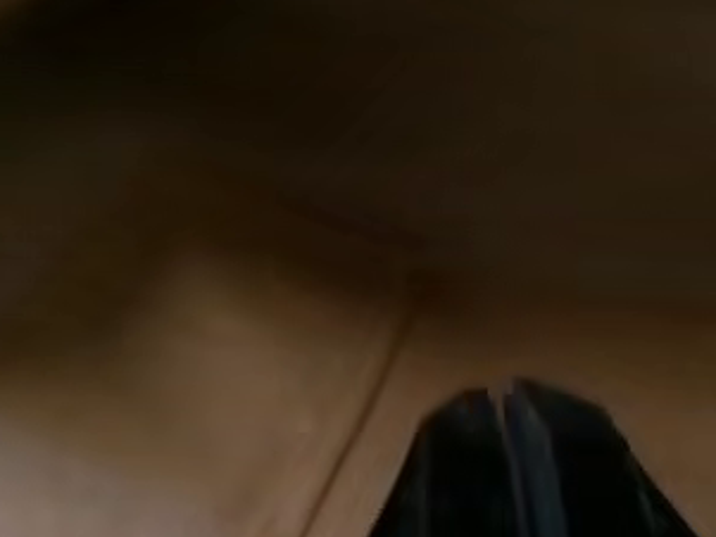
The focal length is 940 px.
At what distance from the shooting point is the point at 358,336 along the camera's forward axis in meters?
0.124

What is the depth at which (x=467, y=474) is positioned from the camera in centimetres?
7.5

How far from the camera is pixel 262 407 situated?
0.118 meters

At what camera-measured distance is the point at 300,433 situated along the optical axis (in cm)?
11.5

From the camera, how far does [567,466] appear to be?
0.070 m

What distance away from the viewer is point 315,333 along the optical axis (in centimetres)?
12.5

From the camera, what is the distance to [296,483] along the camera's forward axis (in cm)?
11.0

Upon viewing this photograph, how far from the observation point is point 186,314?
125 millimetres

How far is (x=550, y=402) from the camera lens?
3.06 inches
